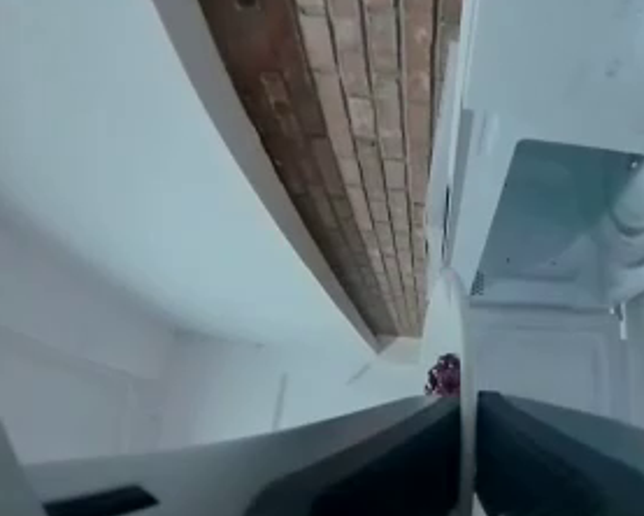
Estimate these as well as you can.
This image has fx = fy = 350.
For my depth test, please say which of the spot at pixel 612,326 and the spot at pixel 201,331 is the farther object. Answer: spot at pixel 201,331
how far away is the spot at pixel 268,233 from the camera in this shot
Answer in centimeters. Answer: 101.2
From this vantage point, how far off is the spot at pixel 524,87 (centimeters)? Answer: 9.5
Depth estimate for the spot at pixel 268,387, please. Answer in centimeters. Answer: 298.4
